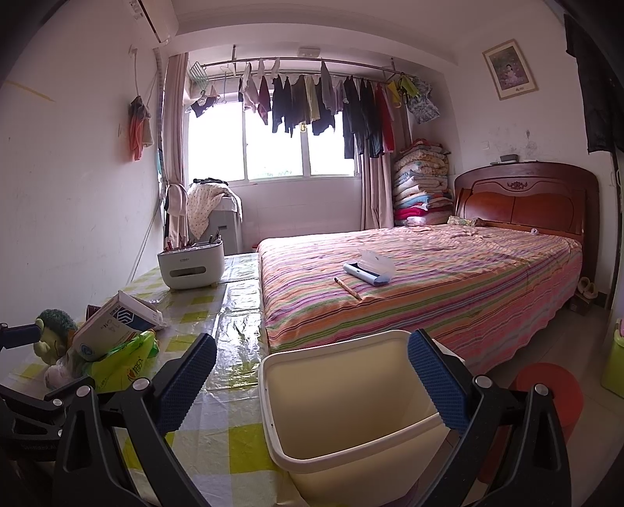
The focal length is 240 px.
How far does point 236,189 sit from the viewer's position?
107.16 inches

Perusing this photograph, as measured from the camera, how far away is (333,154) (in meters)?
2.970

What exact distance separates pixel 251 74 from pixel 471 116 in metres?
2.378

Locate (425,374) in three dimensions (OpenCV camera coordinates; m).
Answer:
(0.047, 0.046, 0.085)

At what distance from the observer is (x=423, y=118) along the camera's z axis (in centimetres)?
230.7

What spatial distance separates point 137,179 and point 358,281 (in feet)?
4.955

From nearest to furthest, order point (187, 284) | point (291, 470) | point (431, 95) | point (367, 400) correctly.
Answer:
point (291, 470)
point (367, 400)
point (187, 284)
point (431, 95)

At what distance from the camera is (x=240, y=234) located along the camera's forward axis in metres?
2.477

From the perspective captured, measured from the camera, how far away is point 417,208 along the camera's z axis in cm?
249.4

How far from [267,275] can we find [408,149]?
2.666 meters

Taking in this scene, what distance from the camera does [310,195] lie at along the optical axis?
2963 millimetres

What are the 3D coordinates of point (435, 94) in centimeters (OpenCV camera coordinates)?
(155.0, -215.4, 214.3)

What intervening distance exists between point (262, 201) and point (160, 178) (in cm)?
142.2

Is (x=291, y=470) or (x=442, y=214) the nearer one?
(x=291, y=470)

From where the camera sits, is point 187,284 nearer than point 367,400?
No

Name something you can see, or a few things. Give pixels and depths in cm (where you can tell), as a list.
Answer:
- box (113,323): 20.1 cm
- bin (351,401): 30.1 cm
- red stool (567,396)

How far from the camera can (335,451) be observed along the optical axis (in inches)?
9.17

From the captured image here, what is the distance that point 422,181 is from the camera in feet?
7.953
